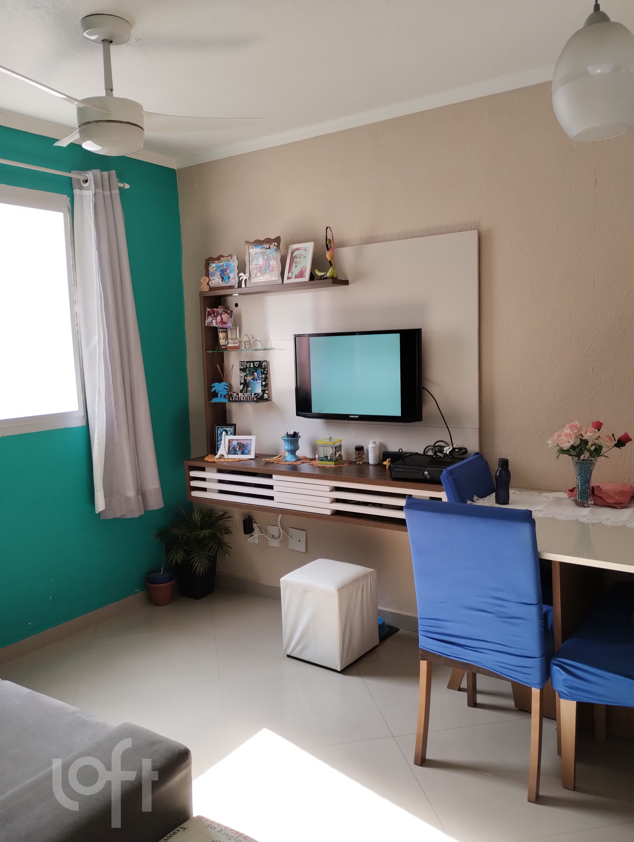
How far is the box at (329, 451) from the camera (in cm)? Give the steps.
Edge pixels: (330, 436), (330, 465)
Physical size: about 14.6 cm
Apparent size = 465 - 436 = 29 px
Focal length: about 680 px
Depth = focal length * physical size / apparent size = 680 * 14.6 / 29 = 342.3 cm
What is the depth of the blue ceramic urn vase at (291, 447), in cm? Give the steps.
Edge pixels: (290, 436), (290, 462)
Physical size: about 13.6 cm
Apparent size = 462 - 436 = 26 px
Depth = focal length * physical size / apparent size = 680 * 13.6 / 26 = 355.7 cm
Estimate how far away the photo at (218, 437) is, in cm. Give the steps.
Edge pixels: (216, 424), (216, 455)
Physical size: about 17.2 cm
Apparent size = 455 - 424 = 31 px
Depth = focal length * physical size / apparent size = 680 * 17.2 / 31 = 377.3 cm
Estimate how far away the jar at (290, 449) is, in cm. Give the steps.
Edge pixels: (293, 432), (298, 460)
Physical size: about 14.9 cm
Apparent size = sqrt((298 - 293)^2 + (460 - 432)^2) = 28 px
Depth = focal length * physical size / apparent size = 680 * 14.9 / 28 = 361.9 cm
